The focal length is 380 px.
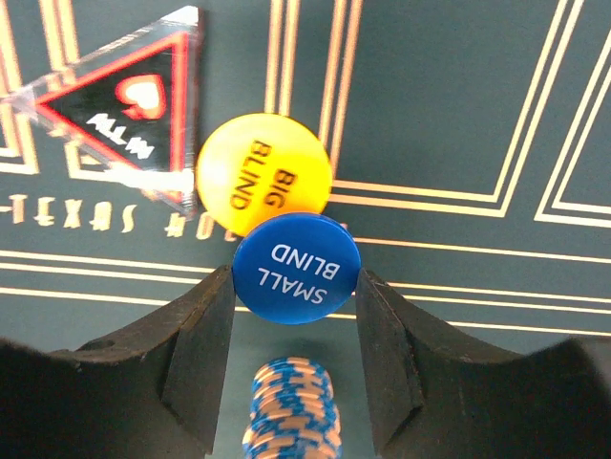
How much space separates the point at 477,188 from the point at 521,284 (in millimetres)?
54

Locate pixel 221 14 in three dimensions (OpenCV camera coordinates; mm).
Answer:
(-26, -68, 118)

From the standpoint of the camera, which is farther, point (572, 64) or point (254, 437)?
point (254, 437)

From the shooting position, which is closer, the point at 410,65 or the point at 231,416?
the point at 231,416

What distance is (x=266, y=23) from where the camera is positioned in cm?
12.0

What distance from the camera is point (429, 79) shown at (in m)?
0.13

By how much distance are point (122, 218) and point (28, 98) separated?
1.99 inches

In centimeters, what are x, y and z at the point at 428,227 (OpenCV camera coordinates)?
(5.1, 0.0, 15.3)

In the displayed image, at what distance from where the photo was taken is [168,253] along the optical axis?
0.512ft

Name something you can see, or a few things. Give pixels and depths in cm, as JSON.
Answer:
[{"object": "yellow big-blind disc", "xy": [260, 172], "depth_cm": 13.7}, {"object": "red triangular marker", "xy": [125, 109], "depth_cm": 12.5}, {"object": "blue disc", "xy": [297, 256], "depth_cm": 13.7}]

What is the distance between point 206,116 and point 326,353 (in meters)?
0.12

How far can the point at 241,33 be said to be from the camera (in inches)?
4.76

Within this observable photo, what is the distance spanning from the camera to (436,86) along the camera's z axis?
12.9 cm

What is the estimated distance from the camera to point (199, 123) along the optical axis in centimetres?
13.3

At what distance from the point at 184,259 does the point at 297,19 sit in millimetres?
100

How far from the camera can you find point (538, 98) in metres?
0.13

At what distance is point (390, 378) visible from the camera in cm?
4.5

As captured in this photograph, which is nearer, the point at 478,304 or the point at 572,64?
the point at 572,64
